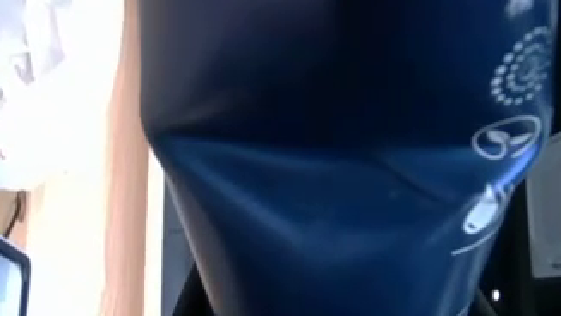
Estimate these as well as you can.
How far is the point at 271,16 from the point at 400,182? (Unit: metres) Answer: 0.019 metres
Distance from the point at 186,97 to the point at 241,282? (Unit: metres) Answer: 0.019 metres
The point at 86,47 and the point at 241,282: which of them is farther from the lens? Answer: The point at 86,47
How far is the point at 271,16 from me, looking through this camera? (Unit: metres) Answer: 0.048 metres
How far apart, point to point, are the point at 59,133 and the point at 86,47? (Unit: metres) Answer: 0.101 metres
